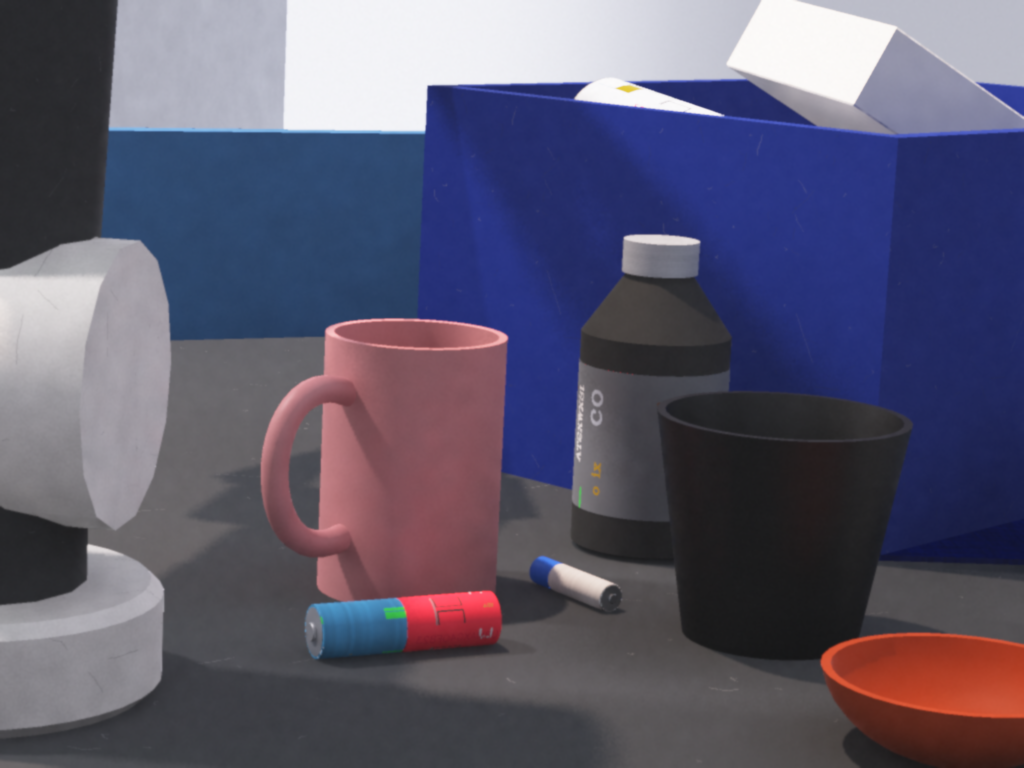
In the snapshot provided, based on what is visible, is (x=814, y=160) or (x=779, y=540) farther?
(x=814, y=160)

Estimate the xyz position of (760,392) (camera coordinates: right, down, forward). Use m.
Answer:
(0.091, 0.003, 0.917)

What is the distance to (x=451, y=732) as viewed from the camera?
2.515 ft

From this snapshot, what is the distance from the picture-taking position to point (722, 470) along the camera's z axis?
0.843 m

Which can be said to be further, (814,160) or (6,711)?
(814,160)

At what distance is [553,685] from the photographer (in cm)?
81.9

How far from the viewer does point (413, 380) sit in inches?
34.76

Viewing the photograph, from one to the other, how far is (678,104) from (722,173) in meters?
0.116

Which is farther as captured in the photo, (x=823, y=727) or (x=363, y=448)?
(x=363, y=448)

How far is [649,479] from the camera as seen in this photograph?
97.4cm

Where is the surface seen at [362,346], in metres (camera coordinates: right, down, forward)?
(-0.053, -0.013, 0.886)

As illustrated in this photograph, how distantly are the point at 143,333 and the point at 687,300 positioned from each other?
270 mm

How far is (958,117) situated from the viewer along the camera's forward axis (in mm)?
1124

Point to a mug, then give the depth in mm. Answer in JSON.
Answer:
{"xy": [398, 459], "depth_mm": 888}

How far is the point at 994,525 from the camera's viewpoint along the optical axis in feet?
3.485

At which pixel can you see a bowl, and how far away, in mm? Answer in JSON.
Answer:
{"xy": [936, 685], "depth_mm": 803}

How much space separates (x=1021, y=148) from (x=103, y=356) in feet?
1.473

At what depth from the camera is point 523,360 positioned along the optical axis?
1116 millimetres

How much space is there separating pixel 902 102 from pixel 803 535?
12.87 inches
